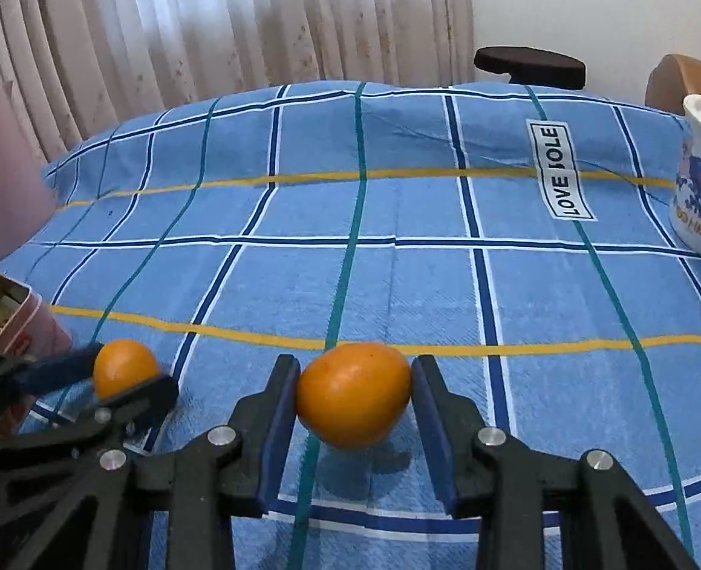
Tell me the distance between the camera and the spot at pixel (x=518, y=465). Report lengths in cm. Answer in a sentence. Along the camera's viewing axis, the spot at pixel (x=518, y=465) is 6.5 centimeters out.
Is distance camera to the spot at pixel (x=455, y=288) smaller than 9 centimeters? Nope
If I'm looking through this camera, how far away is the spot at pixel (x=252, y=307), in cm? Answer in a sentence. Seen from the camera, the spot at pixel (x=252, y=307) lies at a depth of 19.9 centimeters.
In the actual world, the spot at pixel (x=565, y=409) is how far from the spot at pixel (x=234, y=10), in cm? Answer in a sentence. Between the spot at pixel (x=565, y=409) and the spot at pixel (x=234, y=10), the distance is 133.4 centimeters.
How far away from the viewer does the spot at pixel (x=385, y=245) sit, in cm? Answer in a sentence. In this image, the depth of the spot at pixel (x=385, y=245) is roughly 22.3 centimeters.
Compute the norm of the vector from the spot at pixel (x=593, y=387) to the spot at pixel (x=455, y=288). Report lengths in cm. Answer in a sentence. The spot at pixel (x=455, y=288) lies at a distance from the spot at pixel (x=593, y=387) of about 8.8 centimeters.
